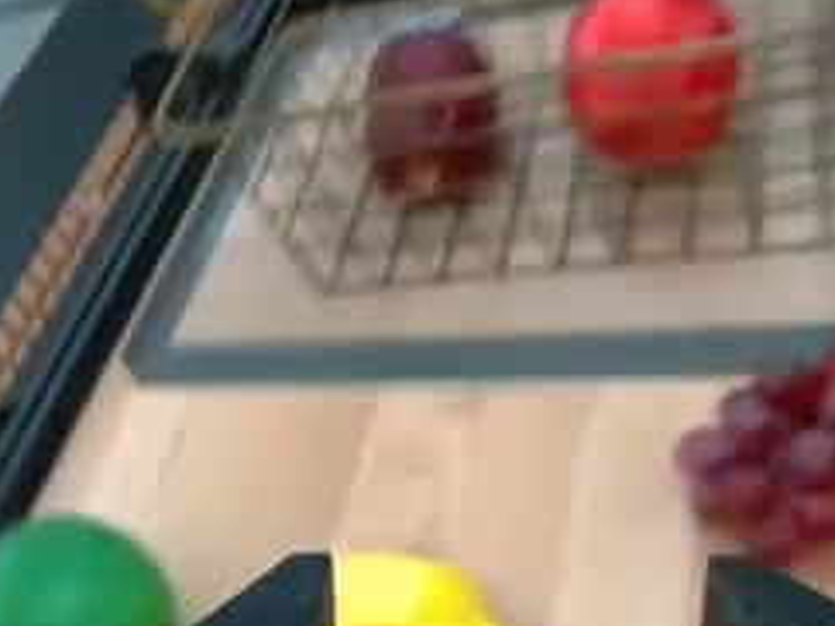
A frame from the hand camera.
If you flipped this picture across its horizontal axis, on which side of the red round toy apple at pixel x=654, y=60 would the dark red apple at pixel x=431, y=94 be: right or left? Left.
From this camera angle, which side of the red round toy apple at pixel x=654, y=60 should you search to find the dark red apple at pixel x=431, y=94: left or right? Left.
